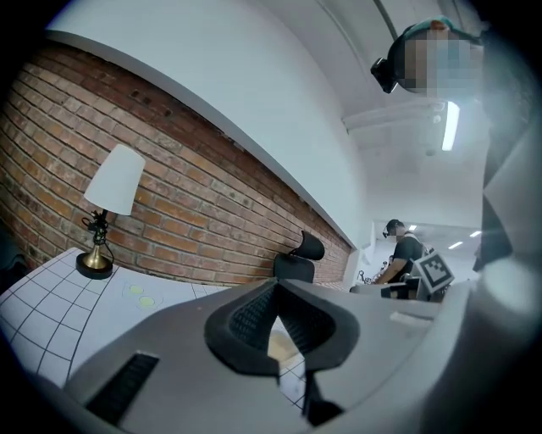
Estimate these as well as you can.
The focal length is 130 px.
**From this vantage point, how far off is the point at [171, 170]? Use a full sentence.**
The picture puts the point at [171, 170] at a depth of 0.420 meters.

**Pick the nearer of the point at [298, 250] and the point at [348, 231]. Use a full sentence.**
From the camera's viewpoint, the closer of the point at [298, 250] and the point at [348, 231] is the point at [298, 250].

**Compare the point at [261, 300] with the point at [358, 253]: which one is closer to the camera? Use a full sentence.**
Comparing the point at [261, 300] with the point at [358, 253], the nearer to the camera is the point at [261, 300].

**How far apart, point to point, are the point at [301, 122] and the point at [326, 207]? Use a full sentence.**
distance from the point at [301, 122] to the point at [326, 207] is roughly 0.677 meters

